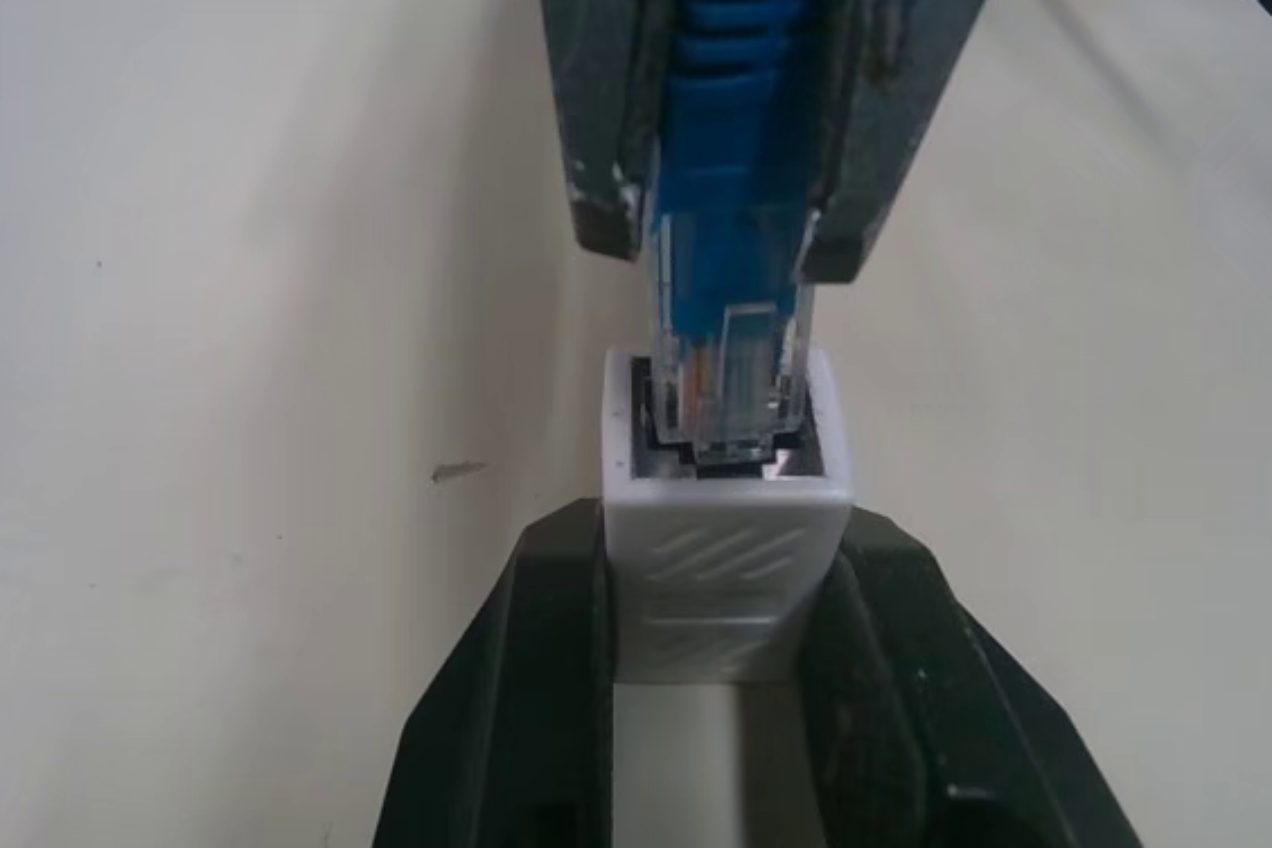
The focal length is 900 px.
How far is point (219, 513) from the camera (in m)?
0.109
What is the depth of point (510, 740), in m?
0.062
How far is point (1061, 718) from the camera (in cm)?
6.3
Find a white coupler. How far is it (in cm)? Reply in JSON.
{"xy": [727, 553], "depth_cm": 7.6}
